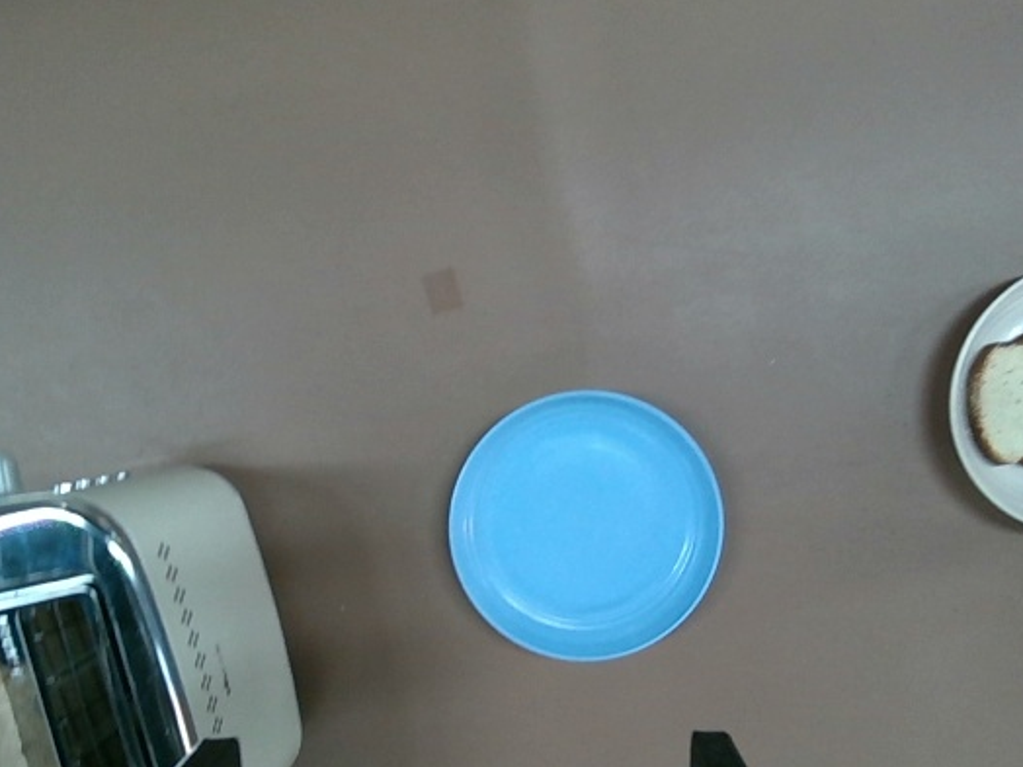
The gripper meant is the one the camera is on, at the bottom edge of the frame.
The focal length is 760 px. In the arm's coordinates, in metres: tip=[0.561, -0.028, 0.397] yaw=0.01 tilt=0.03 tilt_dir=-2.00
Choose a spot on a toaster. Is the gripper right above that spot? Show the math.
Toaster: at (116, 588)
Spot straight below the gripper: (512, 489)
Gap right in the picture ≈ -0.203 m
Gap up in the picture ≈ -0.023 m
Picture right, in the arm's axes = (cos(yaw), sin(yaw)) = (cos(0.01), sin(0.01)) = (1.000, 0.010)
Picture up, in the arm's axes = (-sin(yaw), cos(yaw)) = (-0.010, 1.000)
Move = gap right × picture right + gap up × picture up = -0.203 × (1.000, 0.010) + (-0.023) × (-0.010, 1.000) = (-0.203, -0.025) m
Target = tip + move = (0.561, -0.028) + (-0.203, -0.025) = (0.358, -0.053) m
Distance to move = √((-0.203)² + (-0.025)²) = 0.205 m
Lined up (within 0.02 m)? 0.205 ≥ 0.02, so no
